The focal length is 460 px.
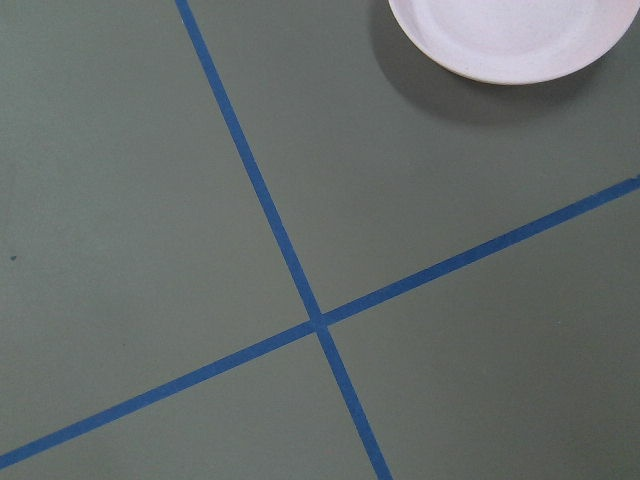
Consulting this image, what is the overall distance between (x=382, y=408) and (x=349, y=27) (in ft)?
1.027

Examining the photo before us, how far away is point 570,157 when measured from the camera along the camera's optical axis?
14.35 inches

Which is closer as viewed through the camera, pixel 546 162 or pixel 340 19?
pixel 546 162

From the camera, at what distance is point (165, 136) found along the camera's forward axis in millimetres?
397

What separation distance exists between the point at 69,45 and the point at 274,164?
22.1cm

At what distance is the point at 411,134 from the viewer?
1.240 ft

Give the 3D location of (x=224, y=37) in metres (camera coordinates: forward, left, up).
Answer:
(0.403, 0.083, 0.178)

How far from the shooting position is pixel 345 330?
36.4 centimetres

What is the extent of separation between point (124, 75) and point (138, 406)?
0.282 m

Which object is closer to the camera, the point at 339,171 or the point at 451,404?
the point at 451,404

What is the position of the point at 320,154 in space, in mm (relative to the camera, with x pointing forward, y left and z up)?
(383, 0, 72)

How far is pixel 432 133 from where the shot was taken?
377mm

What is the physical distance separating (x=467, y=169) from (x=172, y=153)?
245 mm

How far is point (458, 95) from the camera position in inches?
14.90

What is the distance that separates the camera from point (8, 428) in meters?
0.378

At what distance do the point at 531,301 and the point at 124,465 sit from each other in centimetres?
34.3

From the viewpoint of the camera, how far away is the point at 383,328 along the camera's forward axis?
36.1cm

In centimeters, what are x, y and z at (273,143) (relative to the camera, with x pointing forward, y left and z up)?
(38.8, 3.9, 8.2)

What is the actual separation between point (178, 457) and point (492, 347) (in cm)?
25.8

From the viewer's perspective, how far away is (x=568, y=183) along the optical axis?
1.189 ft
